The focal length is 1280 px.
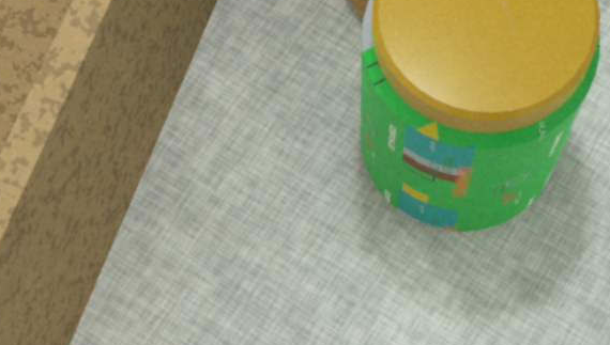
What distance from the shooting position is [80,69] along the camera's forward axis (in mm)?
418

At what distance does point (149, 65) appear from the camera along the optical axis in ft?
1.608

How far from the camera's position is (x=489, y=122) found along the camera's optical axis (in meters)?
0.406

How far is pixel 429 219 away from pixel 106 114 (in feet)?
0.440

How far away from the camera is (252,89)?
542 mm

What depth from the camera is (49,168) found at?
1.379 ft

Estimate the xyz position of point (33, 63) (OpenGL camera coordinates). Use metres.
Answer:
(-0.115, 0.046, -0.546)

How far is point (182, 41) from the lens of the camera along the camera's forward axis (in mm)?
524

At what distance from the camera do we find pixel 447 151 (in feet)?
1.403

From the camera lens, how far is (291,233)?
0.521 m

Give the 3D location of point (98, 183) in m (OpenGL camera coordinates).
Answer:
(-0.076, -0.004, -0.477)

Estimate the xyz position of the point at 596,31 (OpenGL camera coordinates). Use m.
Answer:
(0.095, 0.046, -0.412)

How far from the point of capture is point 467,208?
48.3cm
